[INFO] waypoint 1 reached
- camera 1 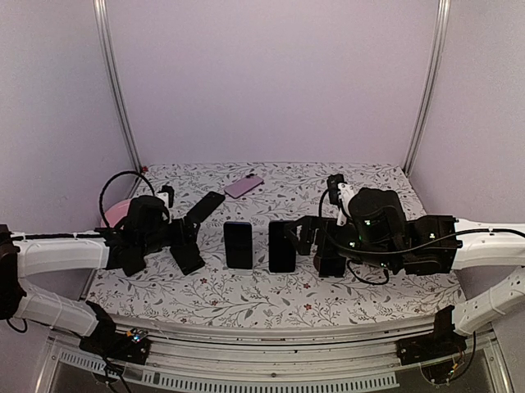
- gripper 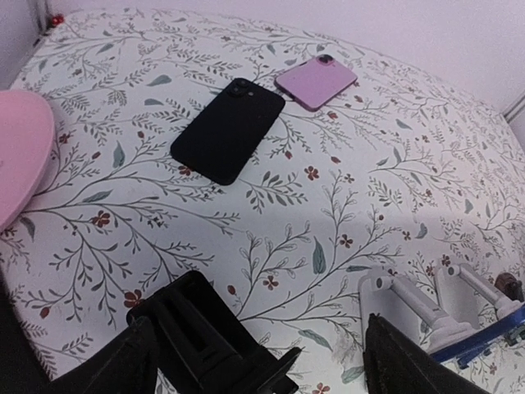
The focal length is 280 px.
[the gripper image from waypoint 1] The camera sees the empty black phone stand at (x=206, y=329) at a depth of 14.1 cm.
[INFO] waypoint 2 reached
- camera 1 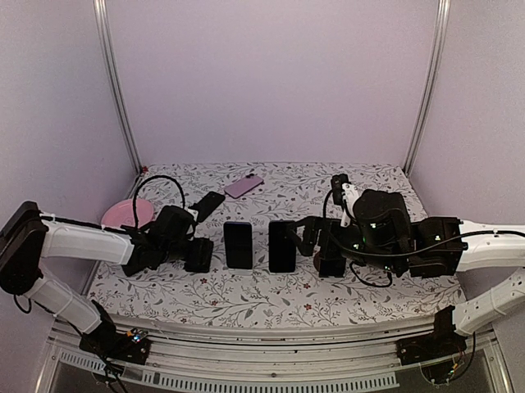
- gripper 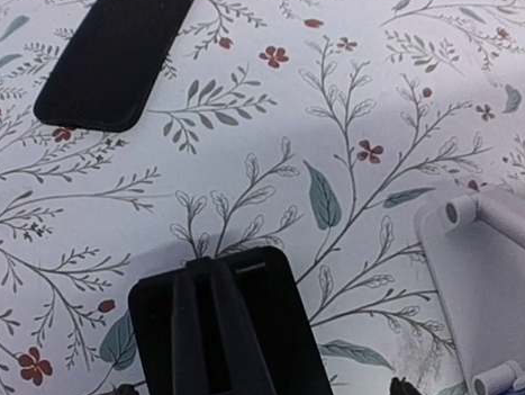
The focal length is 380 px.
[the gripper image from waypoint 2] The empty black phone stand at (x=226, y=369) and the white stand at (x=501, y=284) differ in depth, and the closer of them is the empty black phone stand.
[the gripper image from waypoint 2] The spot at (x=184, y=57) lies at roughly 21.3 cm from the camera.
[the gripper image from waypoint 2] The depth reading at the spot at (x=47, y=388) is 14.3 cm.
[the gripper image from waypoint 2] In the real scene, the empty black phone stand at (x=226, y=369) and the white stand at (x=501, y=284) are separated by 14.1 cm, point to point.
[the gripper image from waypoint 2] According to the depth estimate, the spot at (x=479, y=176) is 18.1 cm from the camera.
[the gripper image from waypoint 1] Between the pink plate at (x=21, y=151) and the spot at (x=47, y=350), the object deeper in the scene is the pink plate at (x=21, y=151).
